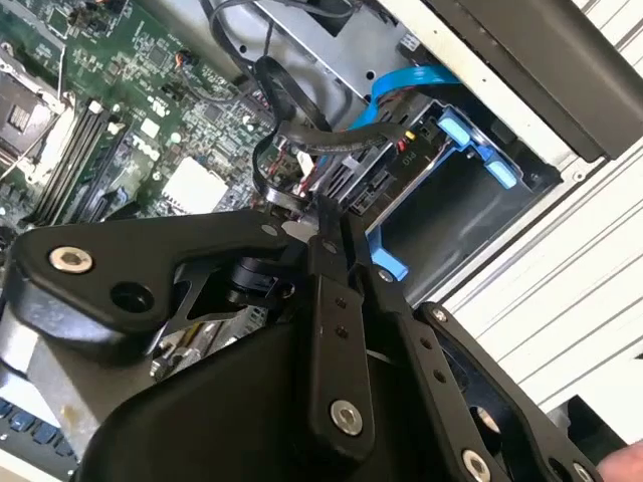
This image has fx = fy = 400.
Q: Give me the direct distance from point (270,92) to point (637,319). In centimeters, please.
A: approximately 40.5 centimeters
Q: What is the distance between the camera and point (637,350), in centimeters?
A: approximately 39.9 centimeters
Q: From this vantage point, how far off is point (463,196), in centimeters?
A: approximately 26.2 centimeters
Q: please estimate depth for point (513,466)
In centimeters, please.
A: approximately 8.6 centimeters
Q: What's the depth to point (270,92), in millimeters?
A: approximately 311 millimeters
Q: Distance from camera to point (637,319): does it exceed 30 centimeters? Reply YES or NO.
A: YES
